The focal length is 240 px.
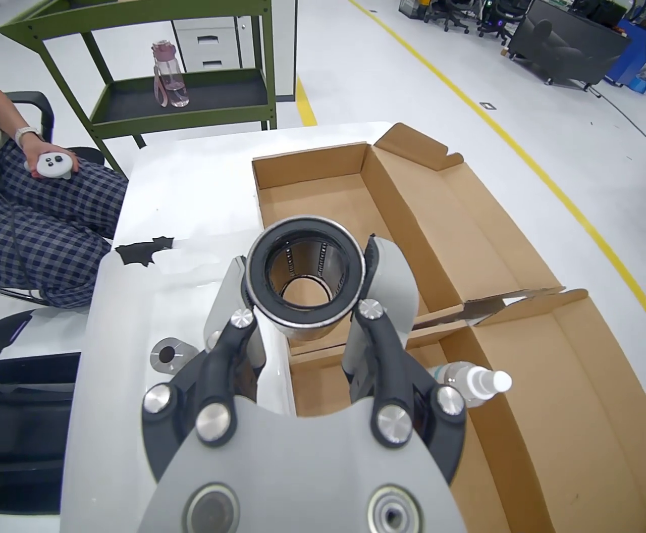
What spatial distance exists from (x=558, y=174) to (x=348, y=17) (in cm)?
324.8

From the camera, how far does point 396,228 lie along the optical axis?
392 millimetres

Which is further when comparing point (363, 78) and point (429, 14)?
point (429, 14)

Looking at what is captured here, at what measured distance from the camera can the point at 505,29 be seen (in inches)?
121.27

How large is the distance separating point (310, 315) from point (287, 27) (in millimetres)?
2086

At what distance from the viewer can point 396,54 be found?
2.42 meters

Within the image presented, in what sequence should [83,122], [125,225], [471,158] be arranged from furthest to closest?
[471,158] → [83,122] → [125,225]

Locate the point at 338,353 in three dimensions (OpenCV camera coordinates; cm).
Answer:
(2.5, 10.2, 25.3)

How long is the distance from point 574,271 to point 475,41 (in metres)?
3.60

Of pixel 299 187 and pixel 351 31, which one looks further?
pixel 351 31

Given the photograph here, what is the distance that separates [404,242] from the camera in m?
0.38

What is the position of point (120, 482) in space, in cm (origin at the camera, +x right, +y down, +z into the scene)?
(-20.9, 24.4, 23.6)

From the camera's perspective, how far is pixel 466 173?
0.51 m

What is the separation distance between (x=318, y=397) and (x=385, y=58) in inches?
120.79

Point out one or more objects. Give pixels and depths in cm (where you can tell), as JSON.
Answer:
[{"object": "small metal cylinder", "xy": [168, 355], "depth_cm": 27.2}, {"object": "hollow metal bearing sleeve", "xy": [304, 274]}, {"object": "small spray bottle", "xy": [473, 379], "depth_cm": 19.4}, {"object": "green cart", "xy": [152, 96], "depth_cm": 92.7}]

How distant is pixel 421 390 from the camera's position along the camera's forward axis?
7.2cm

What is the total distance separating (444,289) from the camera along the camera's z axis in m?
0.31

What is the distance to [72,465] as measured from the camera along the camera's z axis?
7.10 inches
